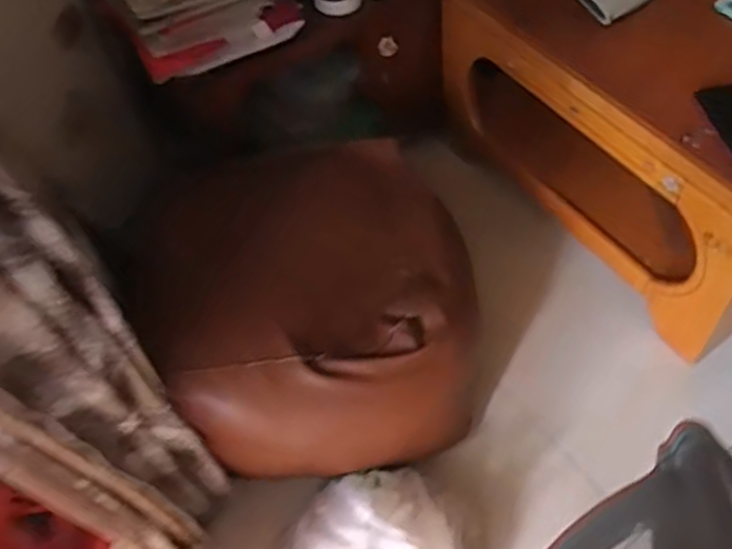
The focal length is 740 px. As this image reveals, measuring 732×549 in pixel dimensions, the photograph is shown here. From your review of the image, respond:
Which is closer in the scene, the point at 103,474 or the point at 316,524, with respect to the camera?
the point at 103,474

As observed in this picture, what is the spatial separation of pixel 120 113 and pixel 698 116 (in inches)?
41.52

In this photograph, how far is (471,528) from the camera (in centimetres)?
125.6

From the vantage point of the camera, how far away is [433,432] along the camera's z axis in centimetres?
121.6

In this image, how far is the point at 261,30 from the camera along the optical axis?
1.312 meters

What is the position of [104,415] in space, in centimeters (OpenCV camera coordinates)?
(-34.5, 18.7, 100.9)

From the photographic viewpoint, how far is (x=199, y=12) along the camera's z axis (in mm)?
1245

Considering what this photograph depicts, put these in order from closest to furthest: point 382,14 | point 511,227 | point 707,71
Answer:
1. point 707,71
2. point 382,14
3. point 511,227

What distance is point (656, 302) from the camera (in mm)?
1370

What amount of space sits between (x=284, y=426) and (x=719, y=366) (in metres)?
0.815

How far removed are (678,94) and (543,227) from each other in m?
0.521

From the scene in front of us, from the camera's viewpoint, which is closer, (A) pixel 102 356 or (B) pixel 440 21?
(A) pixel 102 356

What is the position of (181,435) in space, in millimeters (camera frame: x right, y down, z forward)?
(-274, 241, 1126)

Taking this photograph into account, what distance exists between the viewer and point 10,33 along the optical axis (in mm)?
1198

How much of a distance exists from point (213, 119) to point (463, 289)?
56.7cm

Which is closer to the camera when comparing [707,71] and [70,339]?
[70,339]

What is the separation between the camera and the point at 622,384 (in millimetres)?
1336

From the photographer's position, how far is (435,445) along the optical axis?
1.244 m

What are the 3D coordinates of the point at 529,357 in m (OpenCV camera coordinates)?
(0.320, 0.163, 1.426)

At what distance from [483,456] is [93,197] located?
904 millimetres

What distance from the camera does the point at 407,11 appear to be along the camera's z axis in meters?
1.436

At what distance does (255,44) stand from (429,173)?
1.630 ft

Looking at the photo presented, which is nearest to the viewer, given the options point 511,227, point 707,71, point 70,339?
point 70,339
